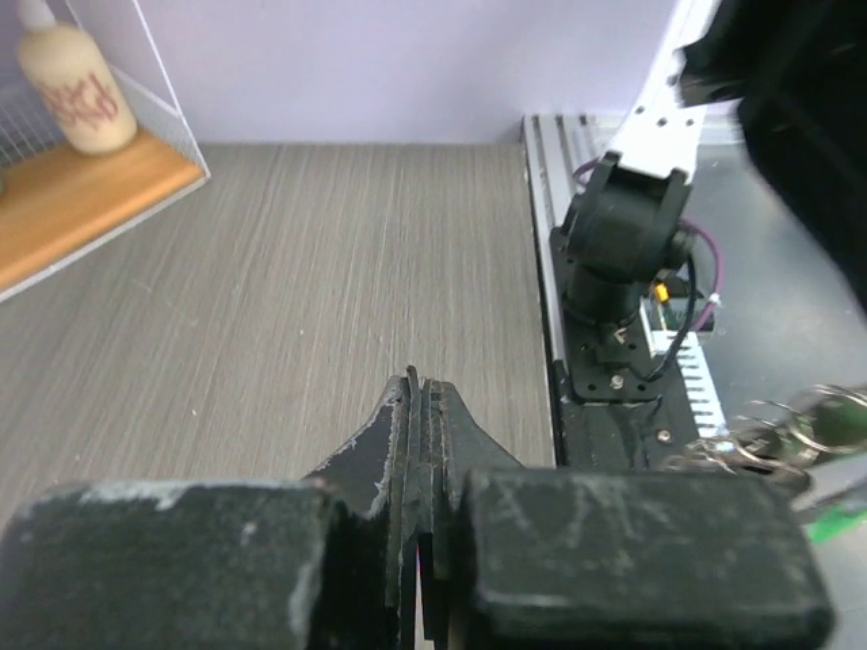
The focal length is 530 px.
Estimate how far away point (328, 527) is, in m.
0.033
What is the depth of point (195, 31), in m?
0.585
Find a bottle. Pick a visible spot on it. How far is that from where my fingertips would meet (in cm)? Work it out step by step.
Where the fingertips would meet: pixel (422, 393), depth ~ 14.9 cm
Bottle: pixel (75, 88), depth ~ 56.1 cm
Ahead = object depth - fingertip depth = 56.1 - 14.9 = 41.2 cm
Right of the fingertips ~ -38.1 cm
Down from the fingertips ~ -27.4 cm
Straight-line distance = sqrt(ahead**2 + right**2 + down**2) = sqrt(41.2**2 + (-38.1)**2 + (-27.4)**2) = 62.4 cm
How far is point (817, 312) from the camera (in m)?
0.480
